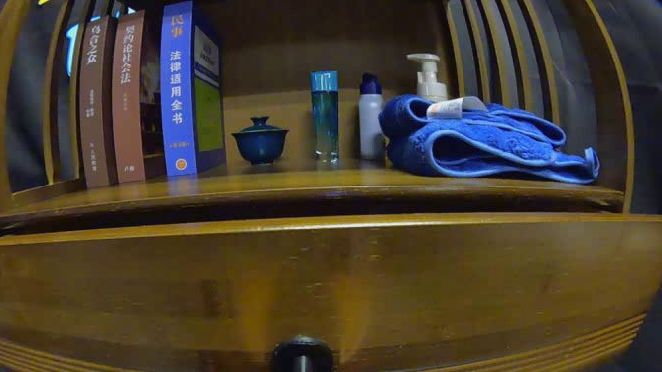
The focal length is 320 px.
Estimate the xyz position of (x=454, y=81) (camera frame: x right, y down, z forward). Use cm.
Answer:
(22.1, -22.6, 53.5)

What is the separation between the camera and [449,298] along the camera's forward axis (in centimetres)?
13.3

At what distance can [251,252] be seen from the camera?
0.124 m

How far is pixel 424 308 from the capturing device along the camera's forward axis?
0.435 feet

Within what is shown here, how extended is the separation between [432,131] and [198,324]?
0.212 metres

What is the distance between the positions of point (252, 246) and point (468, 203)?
12.0 centimetres

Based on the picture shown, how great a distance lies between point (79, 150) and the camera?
0.315 meters

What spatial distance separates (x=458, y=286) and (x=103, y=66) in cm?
43.6

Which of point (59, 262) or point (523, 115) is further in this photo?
point (523, 115)

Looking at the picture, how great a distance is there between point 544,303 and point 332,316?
11.8 centimetres

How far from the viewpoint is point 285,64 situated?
1.717ft

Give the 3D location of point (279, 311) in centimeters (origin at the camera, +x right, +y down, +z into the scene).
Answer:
(-2.2, 6.1, 12.7)

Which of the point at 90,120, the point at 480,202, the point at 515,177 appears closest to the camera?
the point at 480,202

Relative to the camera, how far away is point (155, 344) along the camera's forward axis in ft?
0.407

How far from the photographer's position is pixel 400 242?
0.129 m

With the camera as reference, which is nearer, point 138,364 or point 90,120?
point 138,364

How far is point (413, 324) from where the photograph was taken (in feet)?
0.437

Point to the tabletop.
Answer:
[298,190]
